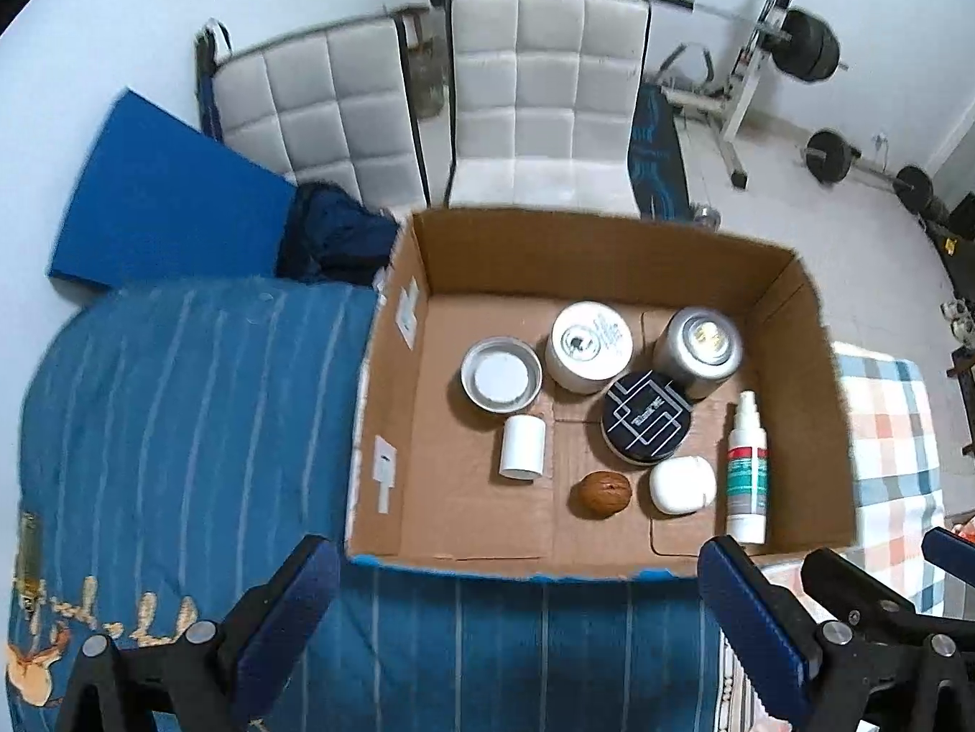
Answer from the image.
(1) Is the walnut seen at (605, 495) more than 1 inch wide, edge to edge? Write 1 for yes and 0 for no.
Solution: 1
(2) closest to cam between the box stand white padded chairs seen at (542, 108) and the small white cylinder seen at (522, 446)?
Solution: small white cylinder
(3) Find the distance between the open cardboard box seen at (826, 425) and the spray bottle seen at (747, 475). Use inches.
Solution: 3.0
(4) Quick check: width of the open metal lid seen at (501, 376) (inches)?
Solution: 2.5
